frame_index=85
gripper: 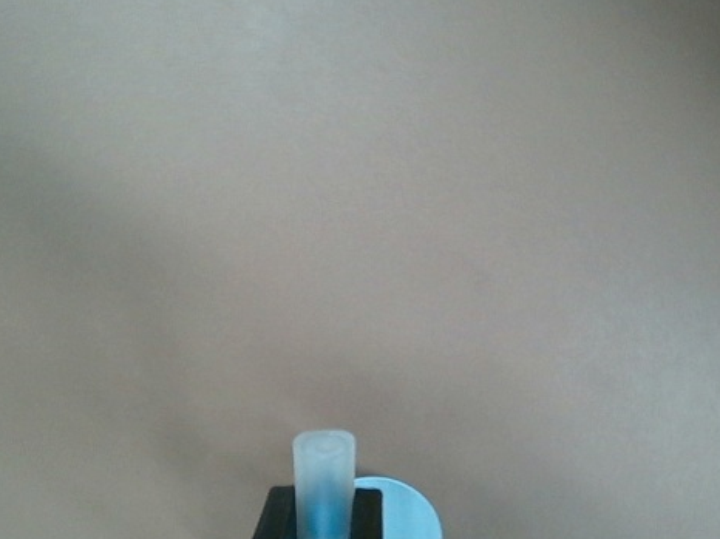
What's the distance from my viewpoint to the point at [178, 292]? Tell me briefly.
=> Looks like 344 mm.
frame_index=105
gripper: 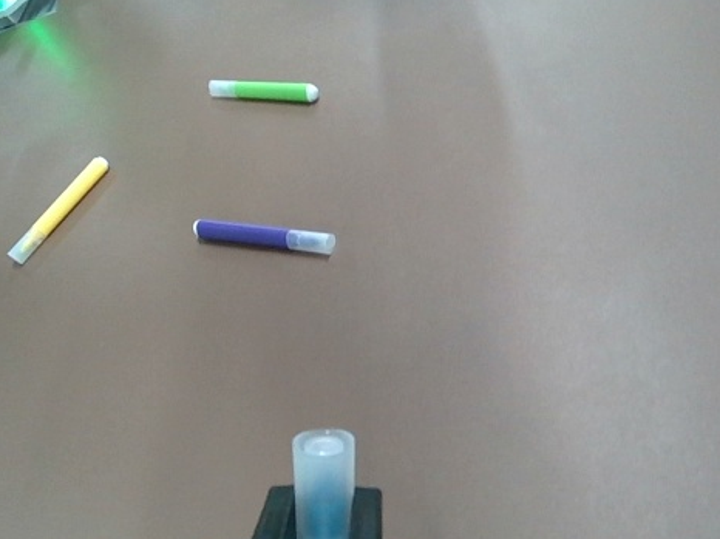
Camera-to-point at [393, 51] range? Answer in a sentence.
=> The camera is 578 mm from the point at [393, 51].
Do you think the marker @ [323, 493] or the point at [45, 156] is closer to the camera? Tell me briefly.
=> Should be the marker @ [323, 493].
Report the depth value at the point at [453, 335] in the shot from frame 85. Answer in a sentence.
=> It's roughly 342 mm from the lens.
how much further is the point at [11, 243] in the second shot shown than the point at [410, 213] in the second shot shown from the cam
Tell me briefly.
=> Close to 152 mm.
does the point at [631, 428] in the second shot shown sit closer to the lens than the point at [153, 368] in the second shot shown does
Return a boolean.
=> True
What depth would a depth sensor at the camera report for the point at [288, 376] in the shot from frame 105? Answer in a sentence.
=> I'd estimate 400 mm.
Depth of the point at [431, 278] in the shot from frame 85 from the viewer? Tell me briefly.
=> Depth: 340 mm.
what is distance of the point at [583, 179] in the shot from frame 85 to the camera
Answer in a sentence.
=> I'd estimate 334 mm.
